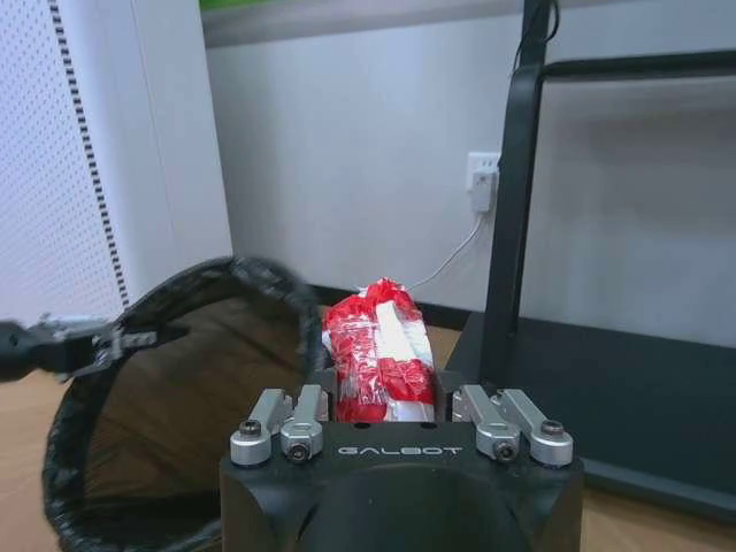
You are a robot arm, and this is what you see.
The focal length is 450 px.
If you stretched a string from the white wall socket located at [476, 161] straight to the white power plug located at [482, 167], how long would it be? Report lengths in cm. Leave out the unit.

1.9

